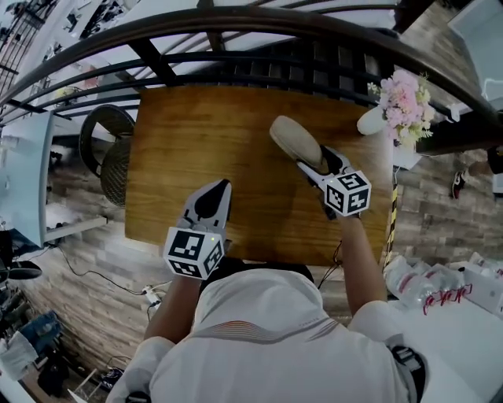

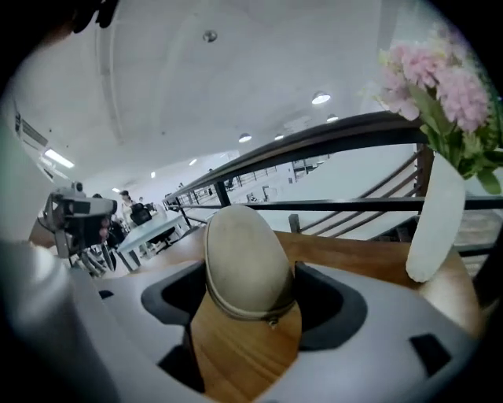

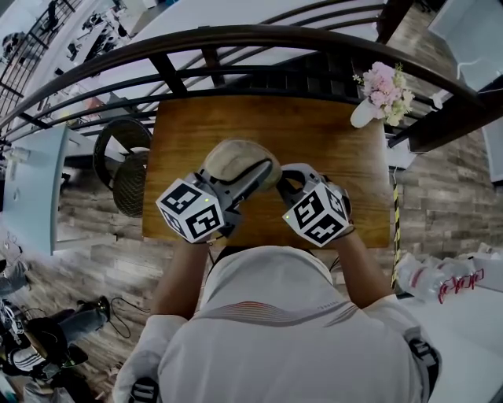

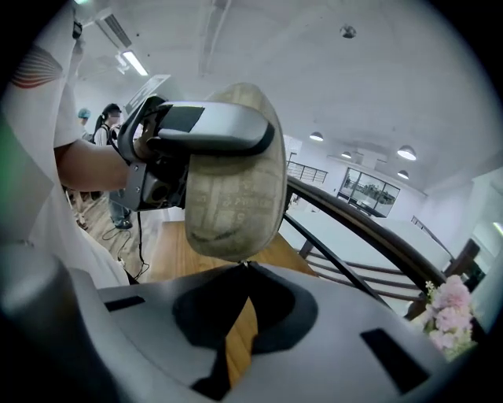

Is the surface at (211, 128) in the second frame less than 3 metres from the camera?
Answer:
No
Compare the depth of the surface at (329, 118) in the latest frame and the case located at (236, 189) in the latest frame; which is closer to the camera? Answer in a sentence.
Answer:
Measured from the camera, the closer of the surface at (329, 118) in the latest frame and the case located at (236, 189) in the latest frame is the case located at (236, 189) in the latest frame.
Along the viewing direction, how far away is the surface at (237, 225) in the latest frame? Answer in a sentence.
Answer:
As far as I can tell, the surface at (237, 225) in the latest frame is 0.09 metres from the camera.
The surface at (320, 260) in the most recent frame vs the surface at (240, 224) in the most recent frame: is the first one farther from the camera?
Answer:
Yes
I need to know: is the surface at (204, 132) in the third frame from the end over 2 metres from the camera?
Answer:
Yes
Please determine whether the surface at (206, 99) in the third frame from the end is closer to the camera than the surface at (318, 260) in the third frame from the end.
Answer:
No
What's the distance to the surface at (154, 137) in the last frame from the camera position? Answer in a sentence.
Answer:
The image puts the surface at (154, 137) in the last frame at a depth of 0.09 metres.
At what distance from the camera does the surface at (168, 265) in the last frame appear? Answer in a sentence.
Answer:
The surface at (168, 265) in the last frame appears at a camera distance of 0.34 metres.
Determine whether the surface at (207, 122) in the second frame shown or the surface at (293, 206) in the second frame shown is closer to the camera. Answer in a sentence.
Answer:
The nearer to the camera, of the surface at (207, 122) in the second frame shown and the surface at (293, 206) in the second frame shown, is the surface at (293, 206) in the second frame shown.
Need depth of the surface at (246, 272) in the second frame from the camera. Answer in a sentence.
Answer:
The image puts the surface at (246, 272) in the second frame at a depth of 0.09 metres.
